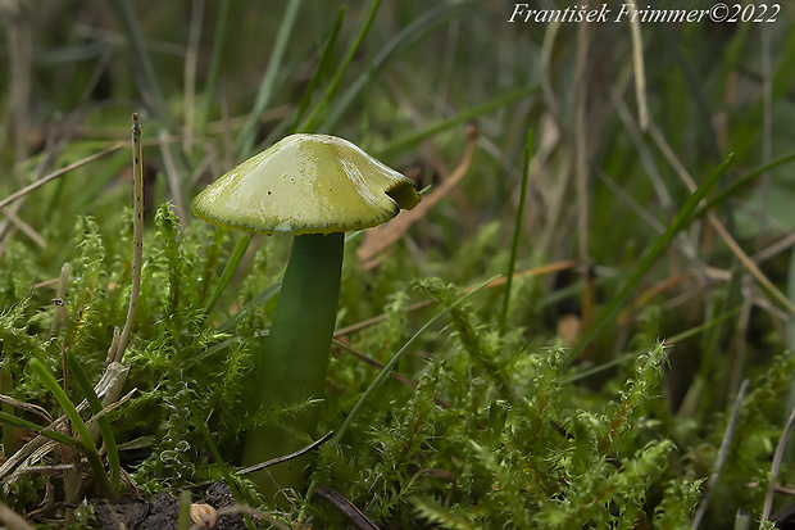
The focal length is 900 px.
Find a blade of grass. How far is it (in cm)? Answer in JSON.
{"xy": [653, 257], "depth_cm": 15.0}
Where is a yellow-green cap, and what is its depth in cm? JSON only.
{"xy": [307, 189], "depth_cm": 11.7}
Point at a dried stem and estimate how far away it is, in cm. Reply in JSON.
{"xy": [133, 239], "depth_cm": 13.3}
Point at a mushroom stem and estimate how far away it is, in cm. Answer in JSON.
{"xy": [296, 356], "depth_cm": 13.2}
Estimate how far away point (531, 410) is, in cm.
14.2
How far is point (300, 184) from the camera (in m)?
0.12
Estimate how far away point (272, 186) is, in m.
0.12
